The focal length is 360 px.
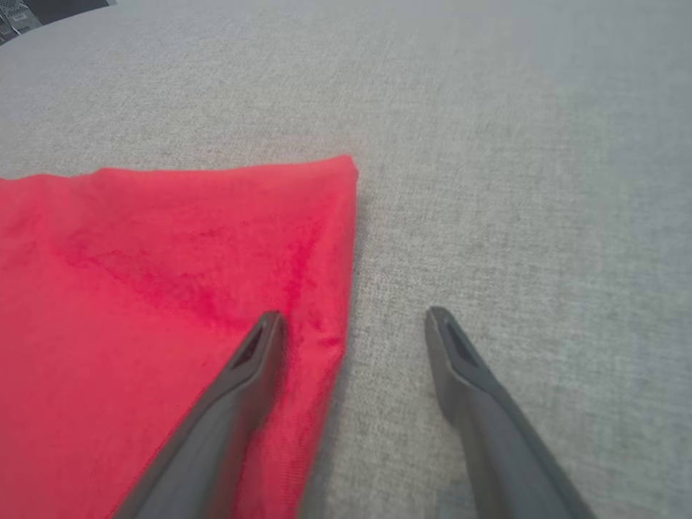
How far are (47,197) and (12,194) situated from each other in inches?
1.22

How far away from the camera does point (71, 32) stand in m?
0.325

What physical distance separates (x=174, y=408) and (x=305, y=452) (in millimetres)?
38

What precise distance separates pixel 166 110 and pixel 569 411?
0.679 feet

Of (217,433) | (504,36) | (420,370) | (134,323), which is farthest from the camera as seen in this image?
(504,36)

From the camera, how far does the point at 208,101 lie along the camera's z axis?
17.7cm

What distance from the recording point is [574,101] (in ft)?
0.419

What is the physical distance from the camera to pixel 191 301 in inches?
4.38

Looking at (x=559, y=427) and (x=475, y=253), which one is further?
(x=475, y=253)

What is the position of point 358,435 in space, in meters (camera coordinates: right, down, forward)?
(0.003, 0.042, 0.086)

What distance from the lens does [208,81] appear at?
18.8 cm

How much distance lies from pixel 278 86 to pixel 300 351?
5.24 inches

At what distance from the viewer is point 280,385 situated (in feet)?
0.298

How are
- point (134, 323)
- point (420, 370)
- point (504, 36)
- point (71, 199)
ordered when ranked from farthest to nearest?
point (504, 36), point (71, 199), point (134, 323), point (420, 370)

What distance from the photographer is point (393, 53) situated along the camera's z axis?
0.549 feet

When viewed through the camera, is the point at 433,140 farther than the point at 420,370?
Yes

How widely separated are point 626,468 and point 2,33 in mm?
1408

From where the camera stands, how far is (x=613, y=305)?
0.086m

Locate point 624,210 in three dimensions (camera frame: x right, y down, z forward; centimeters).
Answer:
(8.0, -1.4, 10.0)

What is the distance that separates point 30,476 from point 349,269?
0.104m

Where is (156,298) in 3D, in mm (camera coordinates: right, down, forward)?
(-62, 13, 115)

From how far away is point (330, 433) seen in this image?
89mm

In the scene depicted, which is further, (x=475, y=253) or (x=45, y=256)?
(x=45, y=256)
